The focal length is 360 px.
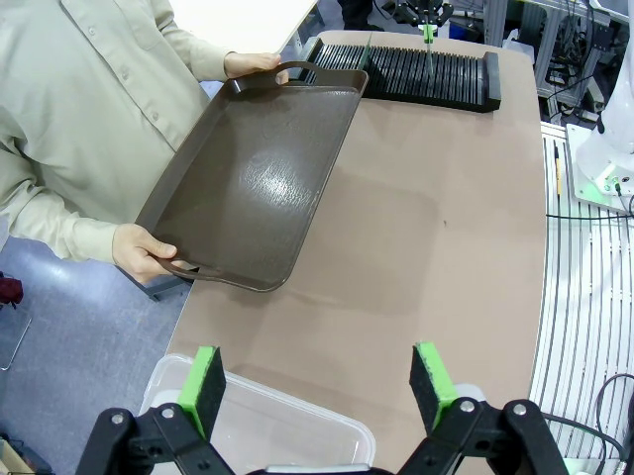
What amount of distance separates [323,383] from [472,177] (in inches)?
17.50

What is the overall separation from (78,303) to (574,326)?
2.161 m

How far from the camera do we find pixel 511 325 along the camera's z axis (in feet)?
1.615

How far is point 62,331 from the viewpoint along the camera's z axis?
1631mm

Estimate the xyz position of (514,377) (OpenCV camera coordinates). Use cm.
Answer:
(29.8, 20.3, 45.7)

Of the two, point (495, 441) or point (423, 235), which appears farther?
point (423, 235)

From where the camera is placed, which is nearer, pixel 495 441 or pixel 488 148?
pixel 495 441

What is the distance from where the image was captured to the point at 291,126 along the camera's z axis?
0.553 meters

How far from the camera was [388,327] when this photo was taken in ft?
1.750

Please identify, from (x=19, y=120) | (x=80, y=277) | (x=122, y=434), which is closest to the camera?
(x=122, y=434)

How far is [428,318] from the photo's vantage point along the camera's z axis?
0.526 m

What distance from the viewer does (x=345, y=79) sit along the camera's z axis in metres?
0.550

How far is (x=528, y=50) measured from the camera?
1340 mm

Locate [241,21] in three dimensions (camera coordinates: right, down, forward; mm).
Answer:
(-256, -752, 1039)

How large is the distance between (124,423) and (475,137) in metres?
0.728

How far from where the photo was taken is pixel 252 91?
0.623m

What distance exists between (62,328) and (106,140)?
1713 millimetres

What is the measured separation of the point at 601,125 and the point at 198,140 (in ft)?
2.767

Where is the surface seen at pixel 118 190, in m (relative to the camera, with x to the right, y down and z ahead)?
(-0.346, -0.092, 0.558)

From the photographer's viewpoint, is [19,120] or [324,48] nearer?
[19,120]

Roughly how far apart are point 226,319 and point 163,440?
20.58 inches

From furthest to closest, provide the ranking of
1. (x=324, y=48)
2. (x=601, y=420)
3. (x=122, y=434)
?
1. (x=324, y=48)
2. (x=601, y=420)
3. (x=122, y=434)

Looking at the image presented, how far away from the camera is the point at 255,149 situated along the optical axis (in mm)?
551
